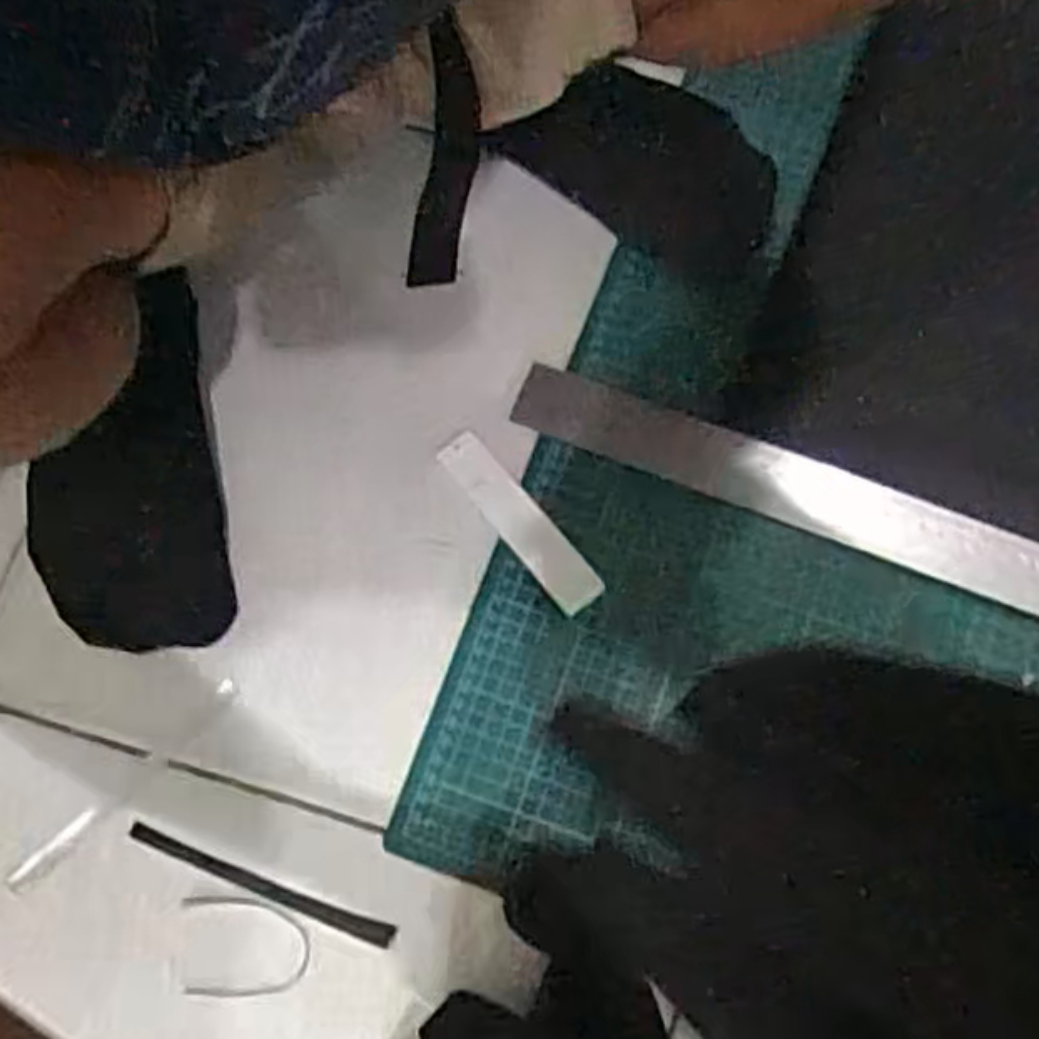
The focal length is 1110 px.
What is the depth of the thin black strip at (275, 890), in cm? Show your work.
Endpoints: (130, 832), (393, 940)
True size ≈ 14.0 cm
Size in pixels = sqrt((393 - 130)^2 + (940 - 832)^2) = 284 px
Depth = focal length * true size / size in pixels = 1110 * 14.0 / 284 = 54.7 cm
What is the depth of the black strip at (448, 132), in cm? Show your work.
Endpoints: (451, 10), (427, 287)
True size ≈ 12.0 cm
Size in pixels = sqrt((451 - 427)^2 + (287 - 10)^2) = 278 px
Depth = focal length * true size / size in pixels = 1110 * 12.0 / 278 = 47.9 cm
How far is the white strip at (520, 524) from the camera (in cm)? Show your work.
Endpoints: (452, 439), (590, 605)
True size ≈ 11.6 cm
Size in pixels = sqrt((590 - 452)^2 + (605 - 439)^2) = 216 px
Depth = focal length * true size / size in pixels = 1110 * 11.6 / 216 = 59.6 cm
